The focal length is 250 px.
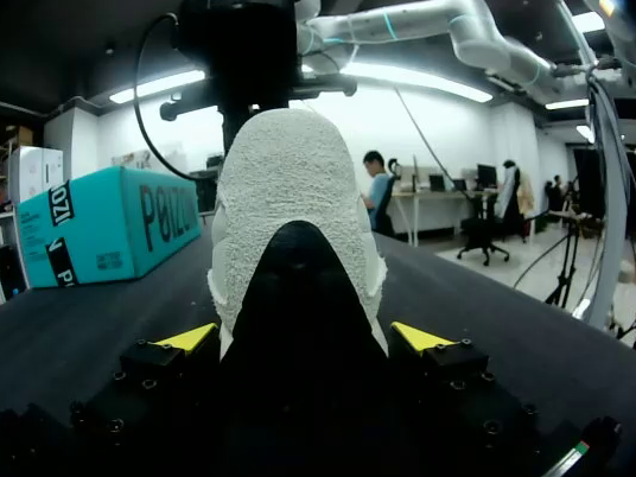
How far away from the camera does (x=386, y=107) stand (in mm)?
3252

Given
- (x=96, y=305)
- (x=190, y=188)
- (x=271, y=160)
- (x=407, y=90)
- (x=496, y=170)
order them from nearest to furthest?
(x=271, y=160) → (x=96, y=305) → (x=190, y=188) → (x=407, y=90) → (x=496, y=170)

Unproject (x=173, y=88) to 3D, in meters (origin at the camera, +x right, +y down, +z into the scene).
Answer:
(-1.979, -2.126, 2.613)

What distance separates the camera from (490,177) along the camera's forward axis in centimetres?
362.2

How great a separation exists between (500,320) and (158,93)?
399.5 centimetres

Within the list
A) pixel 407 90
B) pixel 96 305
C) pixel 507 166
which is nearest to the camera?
pixel 96 305

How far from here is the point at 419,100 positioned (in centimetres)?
334.2

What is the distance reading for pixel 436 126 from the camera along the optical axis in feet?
11.330

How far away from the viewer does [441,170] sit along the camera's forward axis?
348.7cm

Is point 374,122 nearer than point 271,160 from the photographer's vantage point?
No

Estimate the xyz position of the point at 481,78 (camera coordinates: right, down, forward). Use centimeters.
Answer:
(282.2, -272.5, 294.4)

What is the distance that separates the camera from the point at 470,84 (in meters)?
2.947

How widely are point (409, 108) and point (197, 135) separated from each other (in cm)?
310.7

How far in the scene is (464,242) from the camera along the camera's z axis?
10.647ft

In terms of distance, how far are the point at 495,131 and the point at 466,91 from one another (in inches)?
46.88

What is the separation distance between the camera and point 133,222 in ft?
0.909

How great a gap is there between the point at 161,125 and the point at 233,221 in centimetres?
364.9

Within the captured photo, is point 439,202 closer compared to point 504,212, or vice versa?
point 504,212

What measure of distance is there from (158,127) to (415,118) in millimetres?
3765

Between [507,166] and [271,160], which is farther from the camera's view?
[507,166]

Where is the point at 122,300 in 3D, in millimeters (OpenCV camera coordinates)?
(-210, 67, 204)

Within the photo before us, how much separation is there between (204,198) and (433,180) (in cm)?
302.3

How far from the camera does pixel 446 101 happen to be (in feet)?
11.273
